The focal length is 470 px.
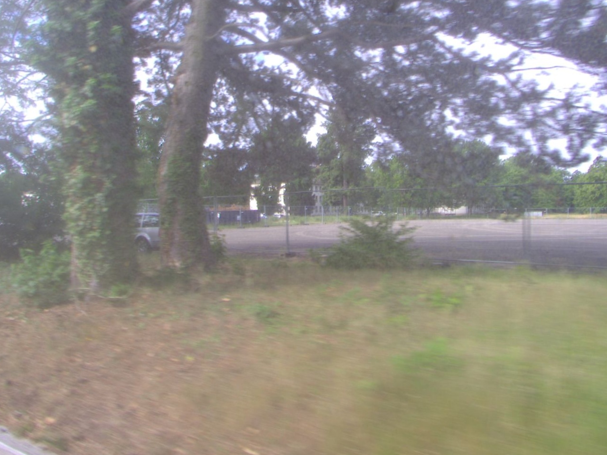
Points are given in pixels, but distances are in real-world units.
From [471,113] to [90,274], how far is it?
7320mm

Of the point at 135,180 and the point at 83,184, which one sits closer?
the point at 83,184

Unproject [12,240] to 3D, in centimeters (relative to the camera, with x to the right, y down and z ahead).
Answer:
(-810, 34, 1304)

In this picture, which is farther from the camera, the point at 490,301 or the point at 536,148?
the point at 536,148

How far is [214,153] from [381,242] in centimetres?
700

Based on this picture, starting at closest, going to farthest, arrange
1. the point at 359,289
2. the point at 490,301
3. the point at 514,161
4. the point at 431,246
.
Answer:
the point at 490,301 → the point at 359,289 → the point at 514,161 → the point at 431,246

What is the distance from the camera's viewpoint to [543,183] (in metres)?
7.96

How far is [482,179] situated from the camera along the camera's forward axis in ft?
32.4

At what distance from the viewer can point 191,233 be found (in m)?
8.18

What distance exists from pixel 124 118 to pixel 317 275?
13.6 ft

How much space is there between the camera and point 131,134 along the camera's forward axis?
6451 millimetres

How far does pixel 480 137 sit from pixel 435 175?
2.04 m

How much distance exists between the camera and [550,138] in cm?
828

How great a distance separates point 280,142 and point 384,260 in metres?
6.10

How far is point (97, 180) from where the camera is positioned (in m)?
5.91

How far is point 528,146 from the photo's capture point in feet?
28.1

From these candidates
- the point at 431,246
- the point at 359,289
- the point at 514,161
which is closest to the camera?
the point at 359,289

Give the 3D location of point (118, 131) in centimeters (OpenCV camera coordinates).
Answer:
(-252, -126, 632)

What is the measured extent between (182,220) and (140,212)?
1.93m

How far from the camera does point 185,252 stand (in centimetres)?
812

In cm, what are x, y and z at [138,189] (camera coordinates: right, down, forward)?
(-233, -52, 658)

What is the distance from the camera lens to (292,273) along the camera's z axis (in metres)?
8.99

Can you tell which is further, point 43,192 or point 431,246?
point 431,246
